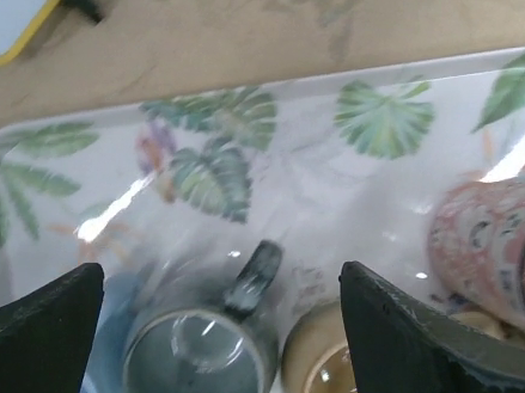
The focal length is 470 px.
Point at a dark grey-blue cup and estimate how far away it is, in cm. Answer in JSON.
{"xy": [201, 351], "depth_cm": 33.8}
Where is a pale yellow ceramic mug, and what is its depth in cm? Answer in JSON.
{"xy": [318, 376], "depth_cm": 25.8}
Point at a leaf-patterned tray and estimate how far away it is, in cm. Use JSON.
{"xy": [334, 166], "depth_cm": 33.6}
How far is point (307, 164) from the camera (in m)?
0.337
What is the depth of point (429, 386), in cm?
7.9
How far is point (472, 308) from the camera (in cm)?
33.5
